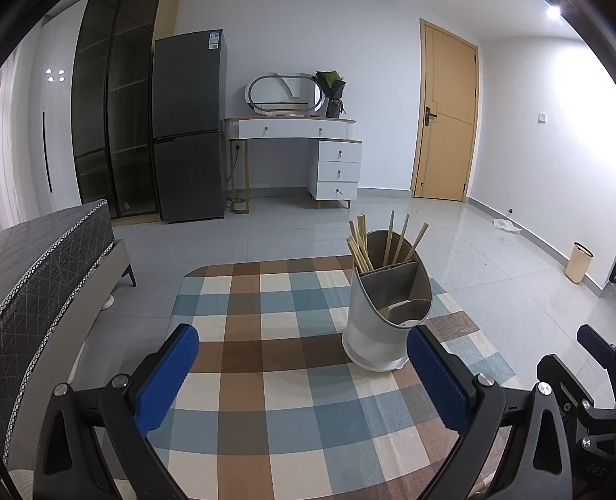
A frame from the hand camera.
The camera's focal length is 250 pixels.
(1) Next: the spot at x=161, y=332 or the spot at x=284, y=298, which is closer to the camera? Answer in a sentence.
Solution: Out of the spot at x=161, y=332 and the spot at x=284, y=298, closest to the camera is the spot at x=284, y=298.
(2) What depth would a depth sensor at the camera report for the spot at x=422, y=303, in cm? No need to be exact. Answer in a sentence.
Solution: Looking through the camera, the spot at x=422, y=303 is about 30 cm away.
(3) Which is more close to camera, the spot at x=256, y=300 or the spot at x=340, y=52? Answer in a sentence.
Solution: Of the two, the spot at x=256, y=300 and the spot at x=340, y=52, the one nearest the camera is the spot at x=256, y=300.
(4) Can you tell how far the spot at x=470, y=183 is from the camera, in cm? No need to be exact. Answer in a sentence.
Solution: The camera sees the spot at x=470, y=183 at a depth of 266 cm.
(5) Quick check: how far is the spot at x=256, y=300 from the spot at x=284, y=298, in cm? No need to be exact. Answer in a sentence.
Solution: Measured in 3D, the distance from the spot at x=256, y=300 to the spot at x=284, y=298 is 5 cm.
(6) What's the distance to the spot at x=410, y=196 from the camera position, in cm? No need to be exact. Answer in a sentence.
Solution: The distance from the camera to the spot at x=410, y=196 is 258 cm.
(7) how far between the spot at x=161, y=332 and the spot at x=410, y=196
I need it in cm. No need to be exact. Answer in a sentence.
Solution: The real-world distance between the spot at x=161, y=332 and the spot at x=410, y=196 is approximately 264 cm.
